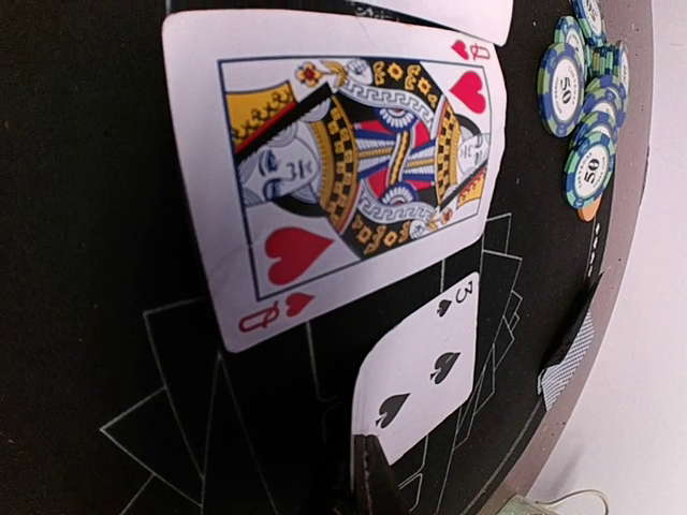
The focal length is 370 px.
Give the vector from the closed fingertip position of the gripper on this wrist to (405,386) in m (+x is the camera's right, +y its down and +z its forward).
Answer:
(0.015, -0.015, 0.011)

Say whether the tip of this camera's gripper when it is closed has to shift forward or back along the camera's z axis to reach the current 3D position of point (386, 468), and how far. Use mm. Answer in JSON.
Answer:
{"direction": "back", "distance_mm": 20}

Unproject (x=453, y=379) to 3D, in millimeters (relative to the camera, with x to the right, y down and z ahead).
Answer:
(38, 45, 123)

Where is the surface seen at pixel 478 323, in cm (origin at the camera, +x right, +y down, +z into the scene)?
(4.7, 2.5, 12.6)

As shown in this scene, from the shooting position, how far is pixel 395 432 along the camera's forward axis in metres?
0.110

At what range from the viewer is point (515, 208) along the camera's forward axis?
0.122m

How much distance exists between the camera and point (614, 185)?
234 mm

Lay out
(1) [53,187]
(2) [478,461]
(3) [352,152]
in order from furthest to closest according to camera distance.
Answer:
(2) [478,461], (3) [352,152], (1) [53,187]

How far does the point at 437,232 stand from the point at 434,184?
14mm

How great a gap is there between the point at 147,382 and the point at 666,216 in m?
0.535

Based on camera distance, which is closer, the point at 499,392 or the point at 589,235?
the point at 499,392

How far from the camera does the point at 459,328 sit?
11.5 cm

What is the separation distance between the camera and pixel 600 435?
1.266ft

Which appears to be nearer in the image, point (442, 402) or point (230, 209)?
point (230, 209)

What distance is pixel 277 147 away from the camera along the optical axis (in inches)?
2.31

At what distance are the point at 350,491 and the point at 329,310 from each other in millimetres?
41

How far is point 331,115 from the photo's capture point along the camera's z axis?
0.063 meters

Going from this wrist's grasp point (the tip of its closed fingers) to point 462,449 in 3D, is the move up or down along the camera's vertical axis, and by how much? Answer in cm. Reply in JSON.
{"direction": "down", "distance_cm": 4.3}

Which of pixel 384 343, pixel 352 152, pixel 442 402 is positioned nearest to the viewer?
pixel 352 152

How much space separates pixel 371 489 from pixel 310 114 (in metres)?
0.074

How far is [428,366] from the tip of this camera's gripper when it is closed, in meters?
0.034

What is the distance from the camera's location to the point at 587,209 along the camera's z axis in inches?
6.78

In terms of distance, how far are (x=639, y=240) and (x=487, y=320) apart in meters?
0.408

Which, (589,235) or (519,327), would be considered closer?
(519,327)

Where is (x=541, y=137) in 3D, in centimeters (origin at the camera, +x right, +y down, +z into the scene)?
(7.5, -4.5, 12.3)

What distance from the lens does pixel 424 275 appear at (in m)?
0.097

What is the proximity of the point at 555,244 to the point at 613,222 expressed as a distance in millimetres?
165
